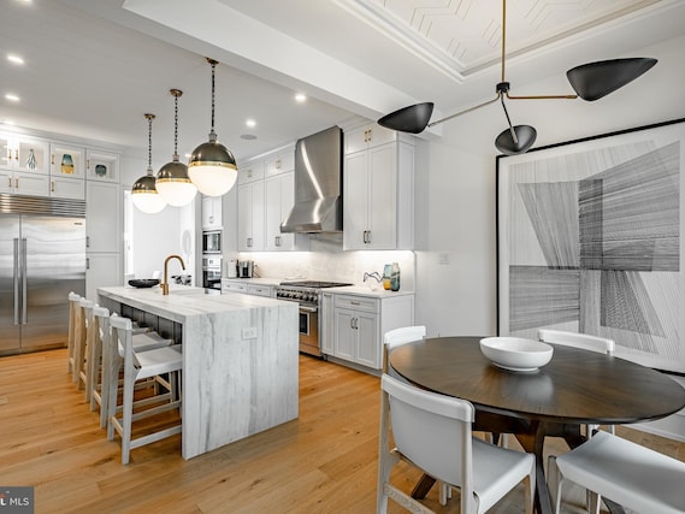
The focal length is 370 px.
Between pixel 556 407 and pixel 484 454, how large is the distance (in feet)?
1.35

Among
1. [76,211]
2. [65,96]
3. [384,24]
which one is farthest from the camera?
[76,211]

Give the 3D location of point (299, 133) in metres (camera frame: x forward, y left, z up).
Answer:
(4.87, 0.57, 1.64)

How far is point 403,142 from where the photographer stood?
160 inches

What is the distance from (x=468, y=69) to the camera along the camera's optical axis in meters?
3.11

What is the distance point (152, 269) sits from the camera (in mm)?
7678

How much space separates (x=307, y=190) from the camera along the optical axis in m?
5.03

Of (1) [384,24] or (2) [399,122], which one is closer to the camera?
(2) [399,122]

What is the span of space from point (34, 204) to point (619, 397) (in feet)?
20.4

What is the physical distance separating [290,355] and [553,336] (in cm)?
186

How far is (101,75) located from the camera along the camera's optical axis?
3210 mm

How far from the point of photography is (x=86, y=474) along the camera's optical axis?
2.14 m

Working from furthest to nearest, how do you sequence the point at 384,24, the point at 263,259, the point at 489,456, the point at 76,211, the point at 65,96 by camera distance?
the point at 263,259
the point at 76,211
the point at 65,96
the point at 384,24
the point at 489,456

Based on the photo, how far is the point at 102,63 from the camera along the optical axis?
3.00 m

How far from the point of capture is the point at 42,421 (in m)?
2.80

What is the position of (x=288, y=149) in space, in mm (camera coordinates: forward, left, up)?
(5377, 792, 1565)

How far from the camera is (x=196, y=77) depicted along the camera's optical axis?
3237mm

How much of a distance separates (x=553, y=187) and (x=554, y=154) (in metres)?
0.27

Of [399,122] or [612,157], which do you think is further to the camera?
[612,157]

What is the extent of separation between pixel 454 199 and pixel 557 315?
4.86 ft

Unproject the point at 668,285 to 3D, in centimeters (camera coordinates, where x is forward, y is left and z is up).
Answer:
(262, -228, -20)

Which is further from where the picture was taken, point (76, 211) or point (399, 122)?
point (76, 211)

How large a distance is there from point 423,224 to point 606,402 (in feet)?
9.72
